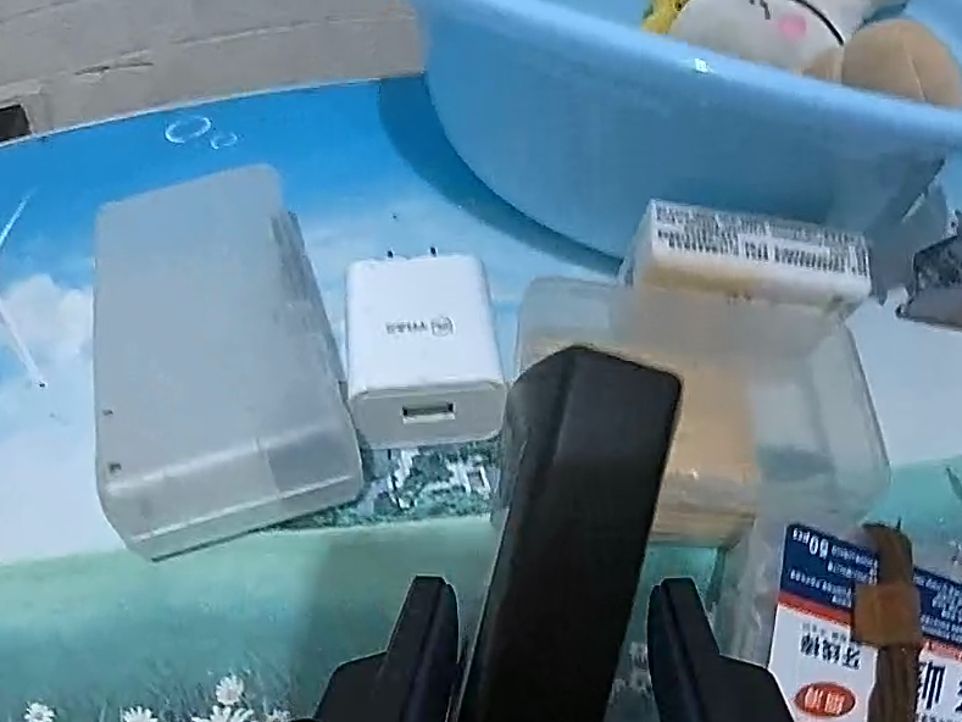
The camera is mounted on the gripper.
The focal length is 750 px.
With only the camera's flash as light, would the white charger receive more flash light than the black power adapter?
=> No.
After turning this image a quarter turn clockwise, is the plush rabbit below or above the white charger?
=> Below.
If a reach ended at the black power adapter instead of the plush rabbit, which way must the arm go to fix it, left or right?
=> Right.
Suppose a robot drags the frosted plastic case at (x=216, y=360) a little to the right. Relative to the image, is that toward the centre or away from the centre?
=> Toward the centre.
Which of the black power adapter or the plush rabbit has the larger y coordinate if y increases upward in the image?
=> The plush rabbit.
